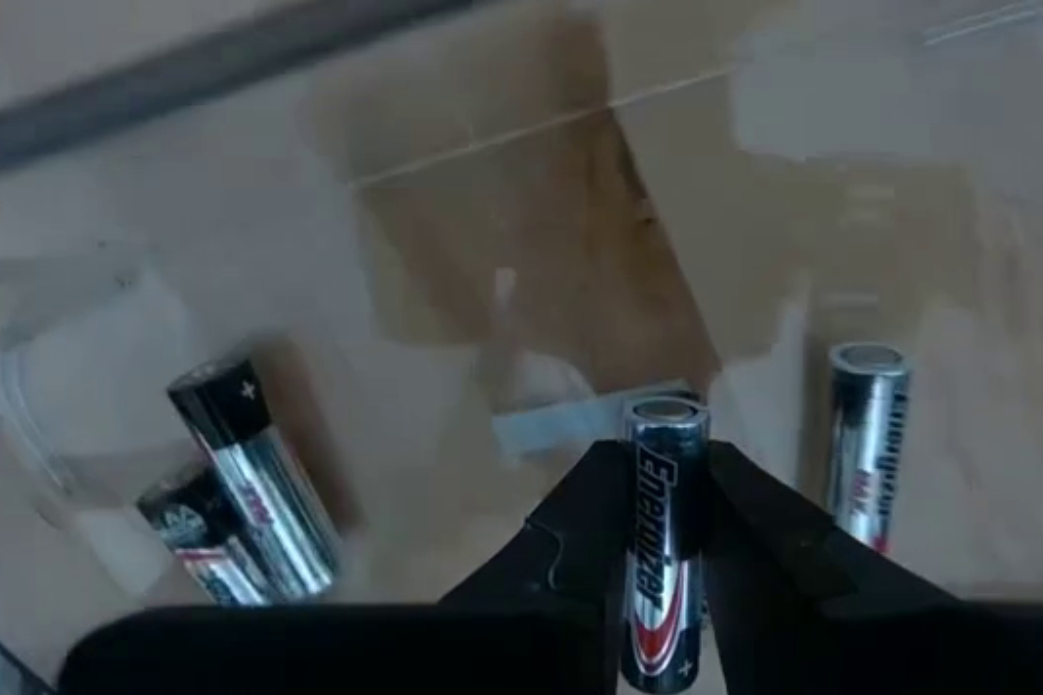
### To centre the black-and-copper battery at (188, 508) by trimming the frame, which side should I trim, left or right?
right

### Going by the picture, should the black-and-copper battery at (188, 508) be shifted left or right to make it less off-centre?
right

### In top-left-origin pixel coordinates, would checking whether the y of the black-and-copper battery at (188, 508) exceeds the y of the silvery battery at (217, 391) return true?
yes

